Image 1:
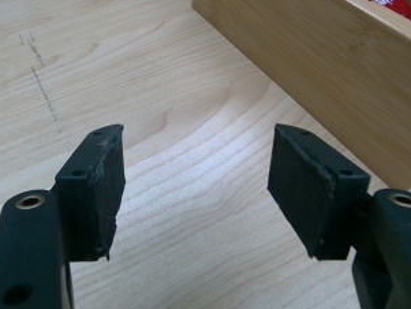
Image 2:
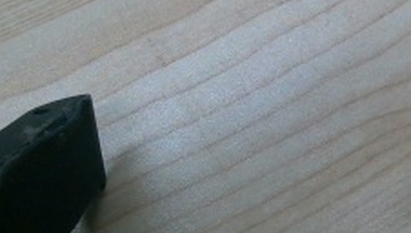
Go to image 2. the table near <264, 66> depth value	10.5 cm
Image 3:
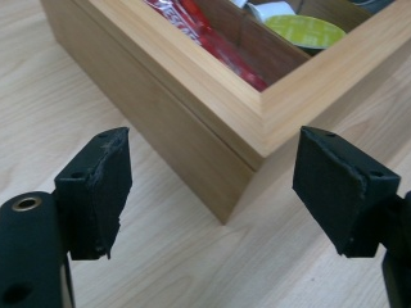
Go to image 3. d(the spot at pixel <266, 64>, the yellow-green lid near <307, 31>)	3.1 cm
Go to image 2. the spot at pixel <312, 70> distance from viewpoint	10.3 cm
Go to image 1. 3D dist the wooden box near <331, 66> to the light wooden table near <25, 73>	21.3 cm
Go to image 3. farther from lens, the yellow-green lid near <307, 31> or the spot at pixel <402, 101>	The spot at pixel <402, 101>
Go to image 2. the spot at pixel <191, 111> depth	10.3 cm
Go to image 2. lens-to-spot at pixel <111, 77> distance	11.0 cm
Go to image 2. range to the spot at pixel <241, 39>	11.0 cm
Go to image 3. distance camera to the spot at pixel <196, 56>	13.1 cm
